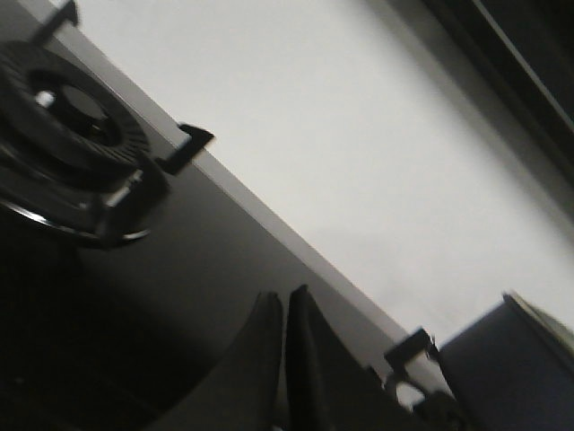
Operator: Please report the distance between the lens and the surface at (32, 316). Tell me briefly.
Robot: The camera is separated from the surface at (32, 316) by 20 centimeters.
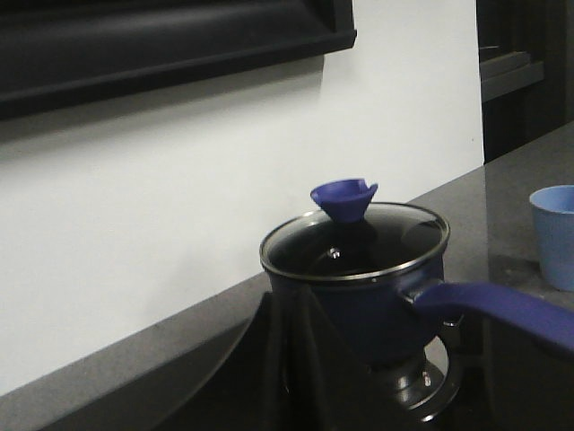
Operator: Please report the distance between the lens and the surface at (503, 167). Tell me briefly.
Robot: The camera is separated from the surface at (503, 167) by 93 centimeters.
